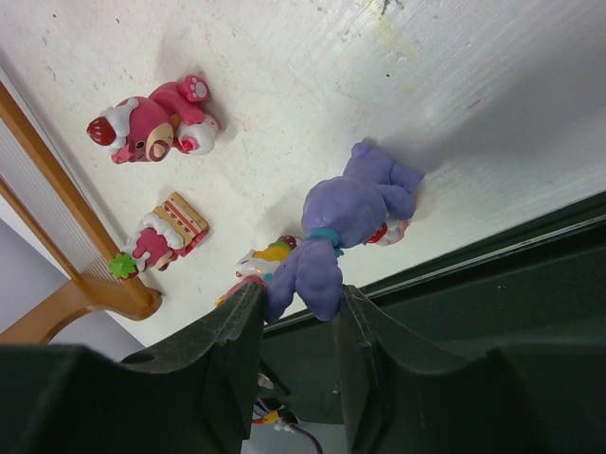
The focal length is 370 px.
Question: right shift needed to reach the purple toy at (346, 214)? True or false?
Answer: true

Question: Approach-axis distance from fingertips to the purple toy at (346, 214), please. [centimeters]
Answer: 0.9

